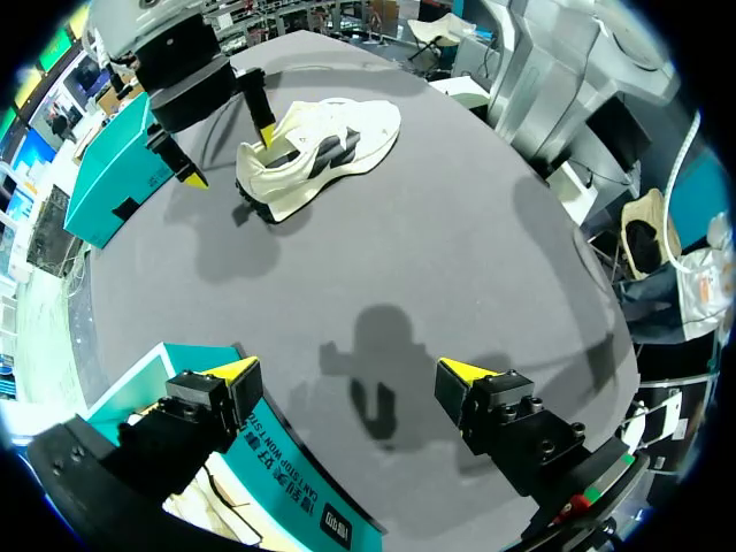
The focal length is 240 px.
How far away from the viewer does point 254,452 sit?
17.2cm

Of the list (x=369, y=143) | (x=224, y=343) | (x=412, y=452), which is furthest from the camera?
(x=369, y=143)

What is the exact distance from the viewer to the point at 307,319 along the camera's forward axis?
300 millimetres

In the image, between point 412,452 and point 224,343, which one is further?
point 224,343

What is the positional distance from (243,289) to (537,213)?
1.638 feet

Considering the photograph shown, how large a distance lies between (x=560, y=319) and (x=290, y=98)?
2.261ft

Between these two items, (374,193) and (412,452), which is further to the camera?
(374,193)

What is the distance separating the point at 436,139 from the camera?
0.382 metres

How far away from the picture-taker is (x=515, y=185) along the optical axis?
35.6cm

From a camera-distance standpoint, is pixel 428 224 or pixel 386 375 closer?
pixel 386 375

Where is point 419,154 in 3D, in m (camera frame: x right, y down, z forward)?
(0.101, -0.206, 0.371)

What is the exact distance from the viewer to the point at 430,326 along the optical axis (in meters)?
0.296

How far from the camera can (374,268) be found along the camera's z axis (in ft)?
1.041

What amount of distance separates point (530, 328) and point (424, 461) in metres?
0.242

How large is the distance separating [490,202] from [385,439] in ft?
1.258

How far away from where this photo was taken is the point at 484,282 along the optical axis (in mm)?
310

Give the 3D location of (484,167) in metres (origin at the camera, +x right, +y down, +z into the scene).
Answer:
(0.224, -0.194, 0.365)

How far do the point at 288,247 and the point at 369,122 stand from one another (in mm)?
225

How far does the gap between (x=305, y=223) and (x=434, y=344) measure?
0.787 feet

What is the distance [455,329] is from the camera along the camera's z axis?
29.4cm

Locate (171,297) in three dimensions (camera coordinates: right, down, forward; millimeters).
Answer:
(-304, 36, 307)

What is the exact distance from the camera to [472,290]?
1.009ft

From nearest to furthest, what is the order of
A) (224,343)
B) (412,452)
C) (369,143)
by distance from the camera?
1. (412,452)
2. (224,343)
3. (369,143)
